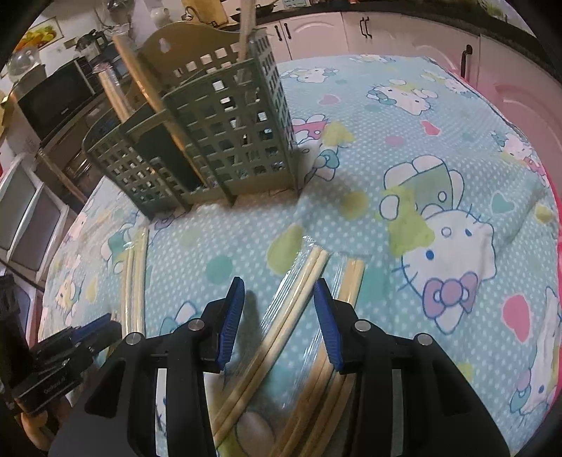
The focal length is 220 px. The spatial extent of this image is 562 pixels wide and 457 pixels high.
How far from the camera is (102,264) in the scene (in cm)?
19.6

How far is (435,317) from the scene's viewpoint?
92mm

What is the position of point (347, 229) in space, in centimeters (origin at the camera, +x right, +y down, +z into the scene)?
(4.5, -0.2, 13.6)

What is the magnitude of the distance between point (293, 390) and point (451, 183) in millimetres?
178

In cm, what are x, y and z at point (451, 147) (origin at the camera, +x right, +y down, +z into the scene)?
(16.7, -8.1, 14.7)

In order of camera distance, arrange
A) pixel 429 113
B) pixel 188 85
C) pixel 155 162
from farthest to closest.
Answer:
pixel 429 113
pixel 155 162
pixel 188 85

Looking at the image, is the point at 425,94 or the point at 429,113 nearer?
the point at 429,113

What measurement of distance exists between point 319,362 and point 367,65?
1.540ft

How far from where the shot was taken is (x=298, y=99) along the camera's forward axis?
26.1 cm

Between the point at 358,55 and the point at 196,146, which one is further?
the point at 358,55

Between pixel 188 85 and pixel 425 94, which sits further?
pixel 425 94

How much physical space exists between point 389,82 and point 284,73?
21.1cm

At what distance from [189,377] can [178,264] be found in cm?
12.4

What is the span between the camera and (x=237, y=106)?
0.361 ft

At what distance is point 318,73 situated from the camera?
0.312 metres

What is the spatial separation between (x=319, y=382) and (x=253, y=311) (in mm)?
58

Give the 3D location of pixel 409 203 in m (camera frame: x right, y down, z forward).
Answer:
(0.091, -0.020, 0.131)

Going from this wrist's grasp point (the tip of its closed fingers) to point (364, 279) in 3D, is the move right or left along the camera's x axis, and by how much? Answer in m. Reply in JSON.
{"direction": "right", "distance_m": 0.049}

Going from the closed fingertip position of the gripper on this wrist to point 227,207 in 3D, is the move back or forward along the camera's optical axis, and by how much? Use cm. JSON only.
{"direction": "forward", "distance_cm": 5.0}

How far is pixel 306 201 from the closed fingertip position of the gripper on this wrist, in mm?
67

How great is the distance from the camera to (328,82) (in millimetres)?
278

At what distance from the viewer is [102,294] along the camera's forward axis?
0.171 meters

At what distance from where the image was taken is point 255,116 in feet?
0.384

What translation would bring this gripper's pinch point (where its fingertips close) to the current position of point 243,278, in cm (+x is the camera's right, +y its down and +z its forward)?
(-2.5, -0.5, 0.9)

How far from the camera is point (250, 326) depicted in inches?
4.75

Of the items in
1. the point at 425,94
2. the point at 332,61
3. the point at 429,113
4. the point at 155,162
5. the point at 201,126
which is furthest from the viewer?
the point at 332,61

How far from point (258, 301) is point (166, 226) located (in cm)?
12.4
